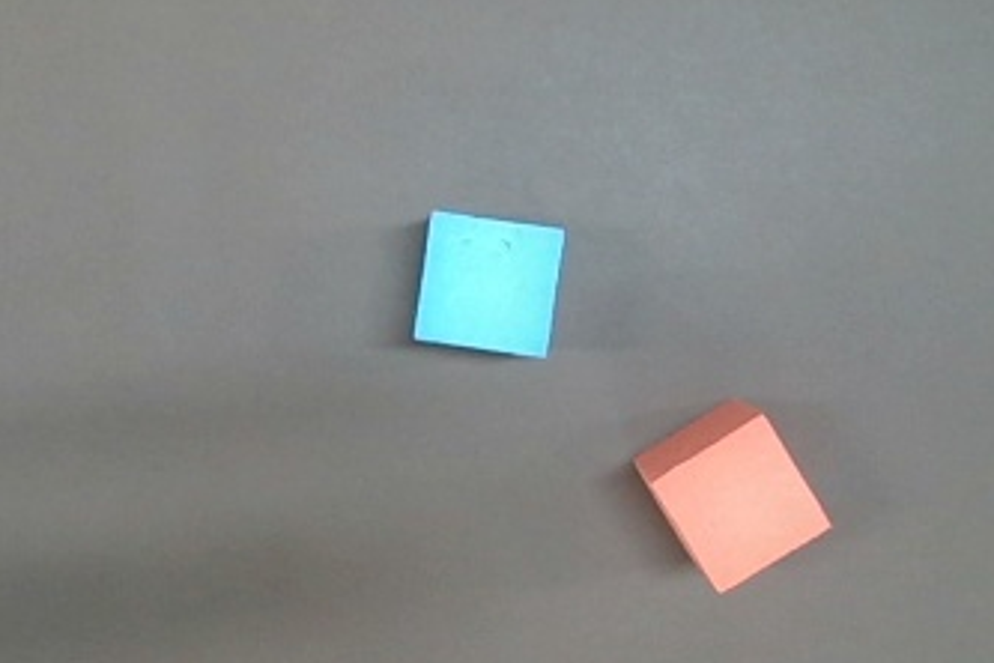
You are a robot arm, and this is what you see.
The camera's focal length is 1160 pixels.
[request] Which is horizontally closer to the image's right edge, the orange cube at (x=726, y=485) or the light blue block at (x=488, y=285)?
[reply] The orange cube.
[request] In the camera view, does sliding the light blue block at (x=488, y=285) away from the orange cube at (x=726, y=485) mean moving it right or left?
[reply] Left.
